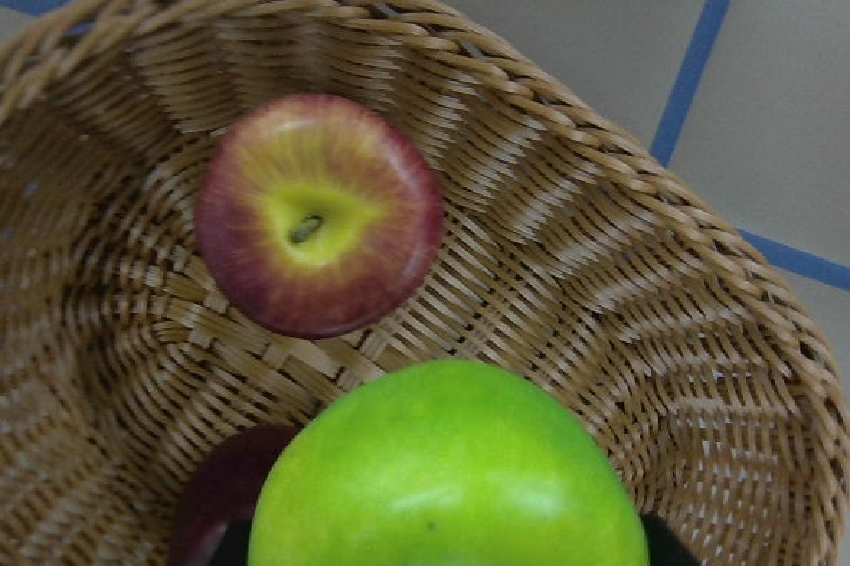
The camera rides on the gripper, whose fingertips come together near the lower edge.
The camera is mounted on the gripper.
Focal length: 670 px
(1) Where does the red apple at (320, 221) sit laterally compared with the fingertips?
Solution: The off-center distance of the red apple at (320, 221) from the gripper centerline is 3.2 cm left.
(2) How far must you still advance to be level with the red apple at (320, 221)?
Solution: Only counting the approach direction, the red apple at (320, 221) is forward of the fingertip plane by 4.0 cm.
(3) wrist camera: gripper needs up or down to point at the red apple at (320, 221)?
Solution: In my own camera frame, to point at the red apple at (320, 221) I have to go up.
